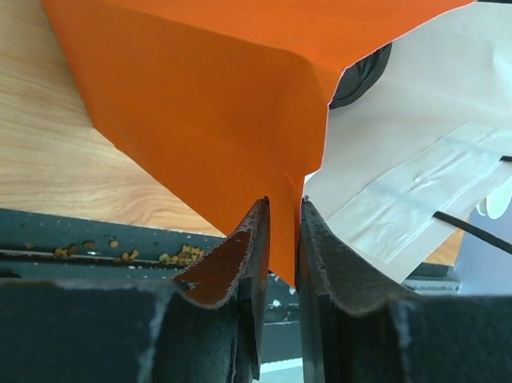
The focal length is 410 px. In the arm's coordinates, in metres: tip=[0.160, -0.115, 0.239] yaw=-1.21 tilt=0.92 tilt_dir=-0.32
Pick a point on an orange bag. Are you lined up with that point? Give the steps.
Orange bag: at (233, 121)
Where the gripper would land, going straight down: (226, 186)
Gap right in the picture ≈ -0.009 m
Gap up in the picture ≈ 0.031 m
Picture right, in the arm's axes = (cos(yaw), sin(yaw)) = (cos(-1.21), sin(-1.21)) = (0.353, -0.936)
Picture up, in the arm's axes = (-sin(yaw), cos(yaw)) = (0.936, 0.353)
Move = gap right × picture right + gap up × picture up = -0.009 × (0.353, -0.936) + 0.031 × (0.936, 0.353) = (0.026, 0.019) m
Target = tip + move = (0.160, -0.115) + (0.026, 0.019) = (0.186, -0.096) m
Length of the move = √(0.026² + 0.019²) = 0.032 m
Lined up (within 0.02 m)? 0.032 ≥ 0.02, so no
